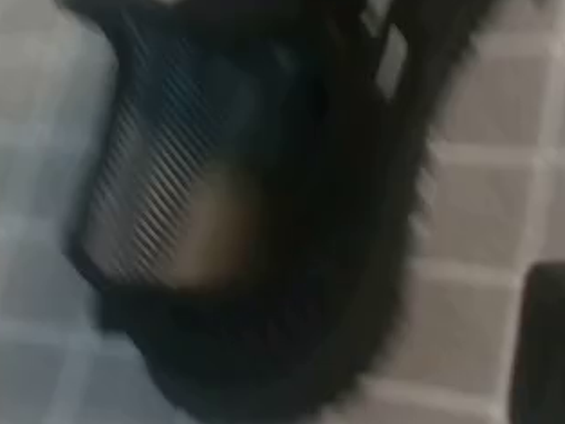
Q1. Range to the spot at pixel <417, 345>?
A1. Approximately 33.5 centimeters

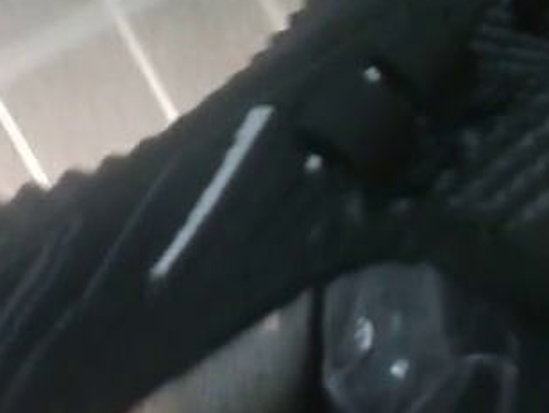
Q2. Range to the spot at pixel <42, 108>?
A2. Approximately 29.2 centimeters

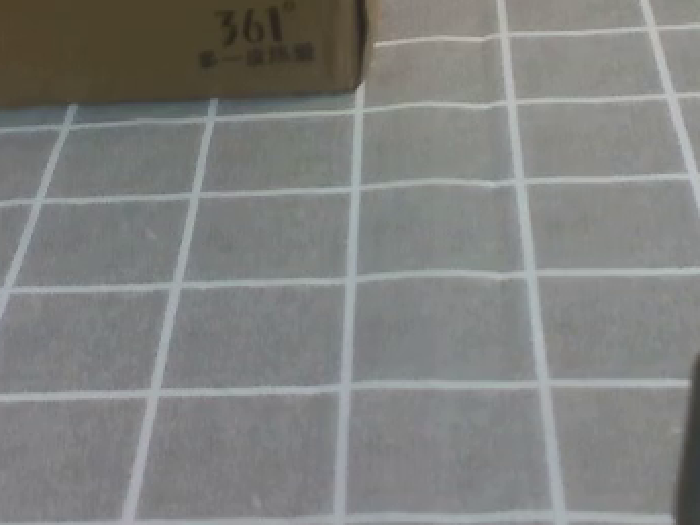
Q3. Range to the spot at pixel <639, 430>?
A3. Approximately 29.1 centimeters

